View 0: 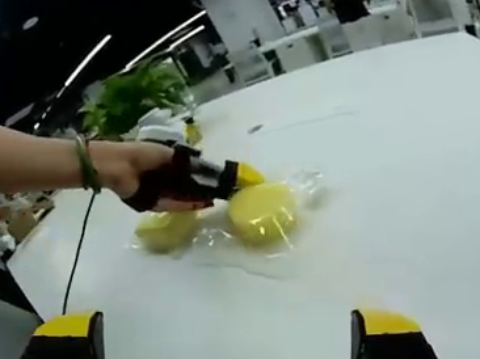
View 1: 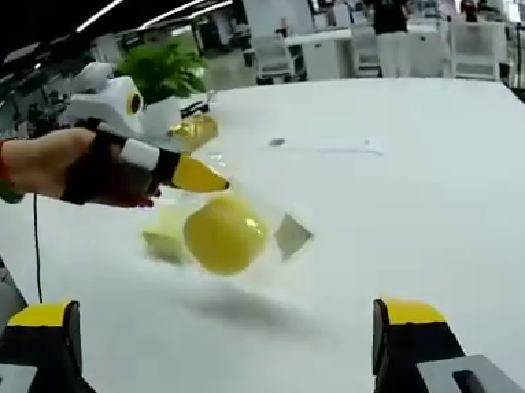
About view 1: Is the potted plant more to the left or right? left
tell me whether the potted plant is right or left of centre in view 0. left
